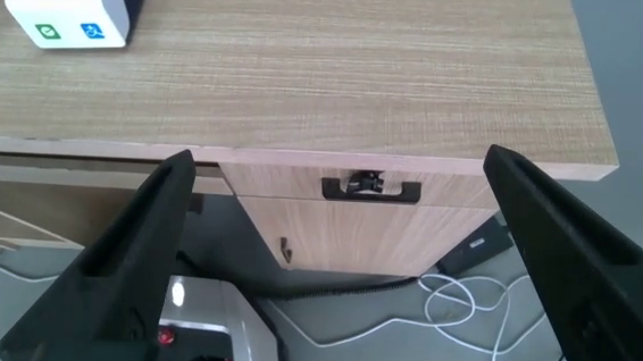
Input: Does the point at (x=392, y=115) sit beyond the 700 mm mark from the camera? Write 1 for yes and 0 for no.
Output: 0
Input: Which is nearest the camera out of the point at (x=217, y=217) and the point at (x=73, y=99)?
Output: point at (x=73, y=99)
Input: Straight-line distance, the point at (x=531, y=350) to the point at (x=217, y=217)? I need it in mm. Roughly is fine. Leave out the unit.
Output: 876
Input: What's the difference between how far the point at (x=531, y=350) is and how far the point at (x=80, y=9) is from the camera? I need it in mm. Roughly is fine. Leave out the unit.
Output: 596
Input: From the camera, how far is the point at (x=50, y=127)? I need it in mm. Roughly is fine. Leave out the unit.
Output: 343
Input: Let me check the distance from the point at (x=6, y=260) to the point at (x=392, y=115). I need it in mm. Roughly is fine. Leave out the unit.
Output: 1163
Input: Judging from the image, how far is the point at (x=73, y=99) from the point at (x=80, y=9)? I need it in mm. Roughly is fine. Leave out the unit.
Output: 85
